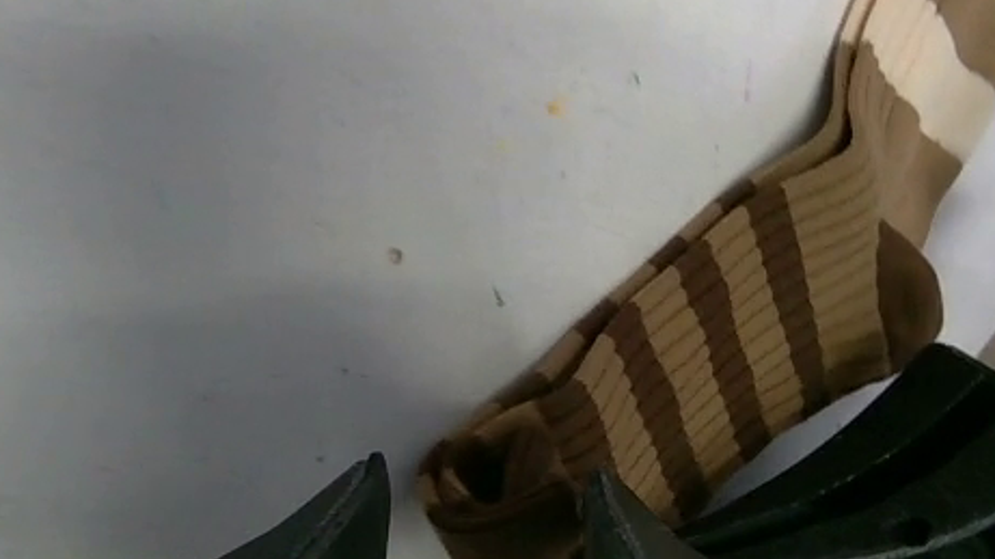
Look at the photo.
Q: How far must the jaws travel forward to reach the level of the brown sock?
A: 7.6cm
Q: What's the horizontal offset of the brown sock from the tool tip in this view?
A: Right: 7.5cm
